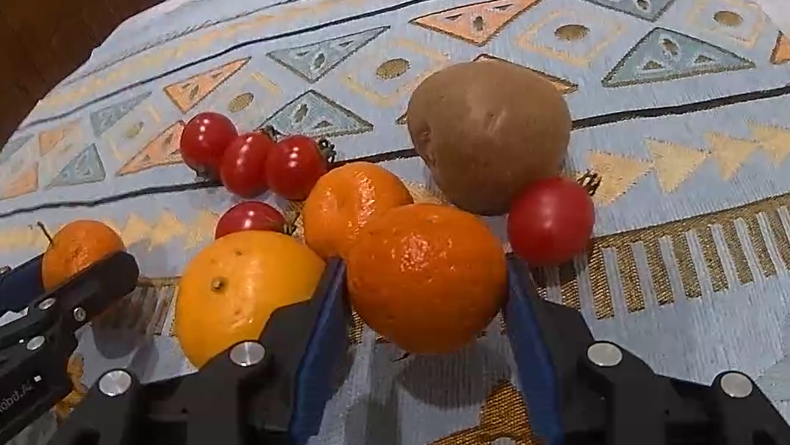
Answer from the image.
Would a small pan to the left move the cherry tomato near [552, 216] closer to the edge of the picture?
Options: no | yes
yes
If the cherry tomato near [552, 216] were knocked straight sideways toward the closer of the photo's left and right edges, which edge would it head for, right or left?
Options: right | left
right
